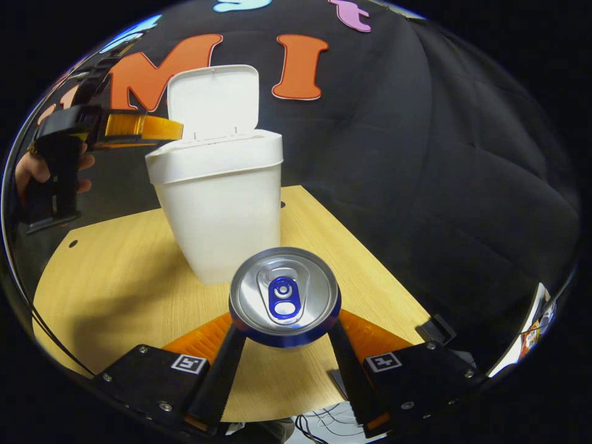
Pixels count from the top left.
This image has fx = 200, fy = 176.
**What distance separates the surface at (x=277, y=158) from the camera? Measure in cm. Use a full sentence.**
Relative to the camera, the surface at (x=277, y=158) sits at a depth of 26.6 cm.

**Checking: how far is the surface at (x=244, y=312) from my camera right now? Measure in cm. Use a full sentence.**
The camera is separated from the surface at (x=244, y=312) by 9.2 cm.

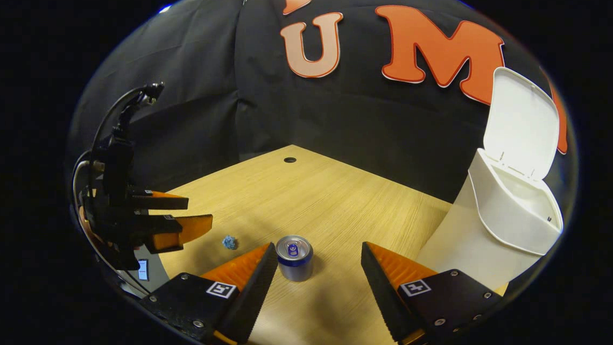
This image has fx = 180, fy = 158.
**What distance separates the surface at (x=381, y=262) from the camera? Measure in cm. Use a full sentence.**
Relative to the camera, the surface at (x=381, y=262) sits at a depth of 10.1 cm.

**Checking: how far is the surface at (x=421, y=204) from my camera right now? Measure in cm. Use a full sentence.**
The camera is separated from the surface at (x=421, y=204) by 42.9 cm.

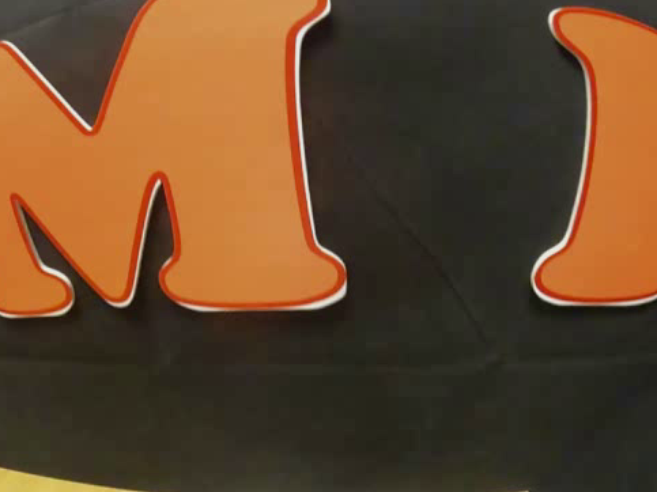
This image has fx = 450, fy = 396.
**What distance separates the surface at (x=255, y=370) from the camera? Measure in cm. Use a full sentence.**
Relative to the camera, the surface at (x=255, y=370) sits at a depth of 37.0 cm.

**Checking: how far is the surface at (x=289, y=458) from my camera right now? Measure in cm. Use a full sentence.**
The camera is separated from the surface at (x=289, y=458) by 43.9 cm.

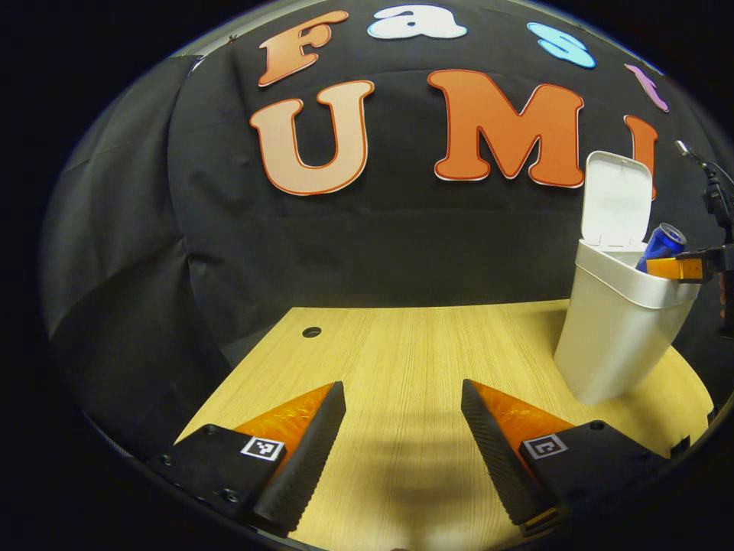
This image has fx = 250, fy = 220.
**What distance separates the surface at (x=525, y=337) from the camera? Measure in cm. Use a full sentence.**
Relative to the camera, the surface at (x=525, y=337) sits at a depth of 47.0 cm.

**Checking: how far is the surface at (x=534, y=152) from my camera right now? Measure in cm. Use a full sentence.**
The camera is separated from the surface at (x=534, y=152) by 37.4 cm.

